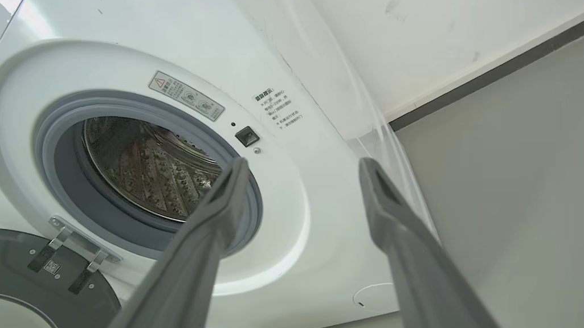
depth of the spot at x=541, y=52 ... 29in.
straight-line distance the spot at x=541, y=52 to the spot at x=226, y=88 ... 36in.
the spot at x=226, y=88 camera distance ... 11in.
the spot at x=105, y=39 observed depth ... 10in.
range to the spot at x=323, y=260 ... 18in.
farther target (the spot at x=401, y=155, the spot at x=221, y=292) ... The spot at x=401, y=155.
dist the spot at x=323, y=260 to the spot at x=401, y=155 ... 17in.
